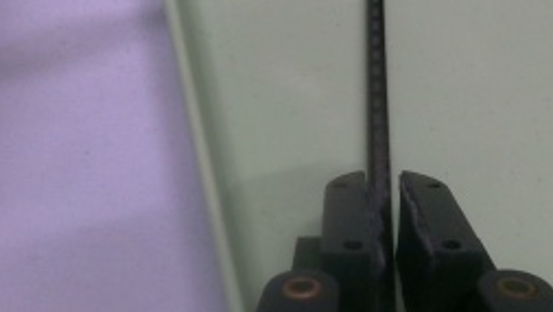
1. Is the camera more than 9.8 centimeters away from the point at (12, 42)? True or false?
true
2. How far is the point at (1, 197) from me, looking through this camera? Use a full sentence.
The scene depth at the point at (1, 197) is 10.9 centimeters.
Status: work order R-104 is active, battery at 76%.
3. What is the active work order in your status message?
The active work order is R-104.
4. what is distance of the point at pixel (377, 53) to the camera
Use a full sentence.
The camera sees the point at pixel (377, 53) at a depth of 13.3 centimeters.
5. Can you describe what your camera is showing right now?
I see two dark gripper fingers at the bottom of the view, with a long, thin dark strip running up from between them. Behind them is a pale green surface with a raised edge, and a lavender surface lies to the left.
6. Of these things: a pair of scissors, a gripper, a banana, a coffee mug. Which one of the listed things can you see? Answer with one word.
Gripper
